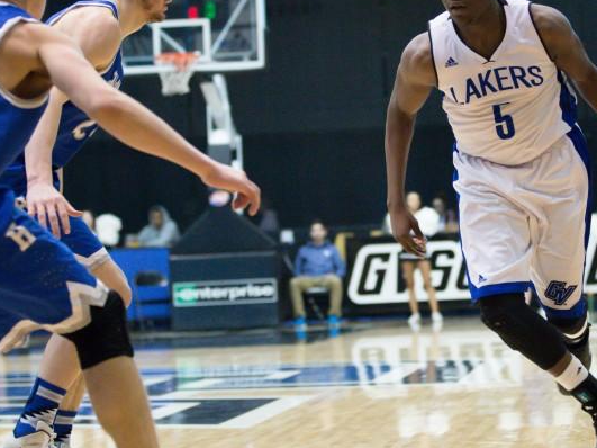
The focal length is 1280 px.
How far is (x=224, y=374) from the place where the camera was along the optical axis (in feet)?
30.3

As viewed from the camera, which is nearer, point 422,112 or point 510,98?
point 510,98

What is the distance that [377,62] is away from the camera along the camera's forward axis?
21.3 m

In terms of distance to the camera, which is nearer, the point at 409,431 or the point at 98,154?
the point at 409,431

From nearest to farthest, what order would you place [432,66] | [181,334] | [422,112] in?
[432,66] < [181,334] < [422,112]

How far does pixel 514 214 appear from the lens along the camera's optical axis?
4.76 m

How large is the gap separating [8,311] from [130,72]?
517 inches

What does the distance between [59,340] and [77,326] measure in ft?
4.19

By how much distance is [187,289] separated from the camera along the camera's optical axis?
15.3 m

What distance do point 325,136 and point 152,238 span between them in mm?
4728

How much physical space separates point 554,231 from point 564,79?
58 cm

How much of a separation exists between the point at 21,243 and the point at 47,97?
16.9 inches

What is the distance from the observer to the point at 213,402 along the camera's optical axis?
7.22m

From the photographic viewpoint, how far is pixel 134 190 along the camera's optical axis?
2217 centimetres

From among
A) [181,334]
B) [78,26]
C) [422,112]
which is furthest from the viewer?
[422,112]

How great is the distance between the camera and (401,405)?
662cm

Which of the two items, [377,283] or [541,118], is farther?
[377,283]

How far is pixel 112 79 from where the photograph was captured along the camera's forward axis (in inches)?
173

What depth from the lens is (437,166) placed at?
69.9ft

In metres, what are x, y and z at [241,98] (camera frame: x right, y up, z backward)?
(-0.97, 2.13, -21.69)

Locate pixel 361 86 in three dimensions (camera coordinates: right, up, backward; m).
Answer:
(1.06, 2.31, -21.42)

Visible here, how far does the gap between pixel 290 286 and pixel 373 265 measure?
109 cm

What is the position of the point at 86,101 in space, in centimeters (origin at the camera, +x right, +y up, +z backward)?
(-48, 28, -290)
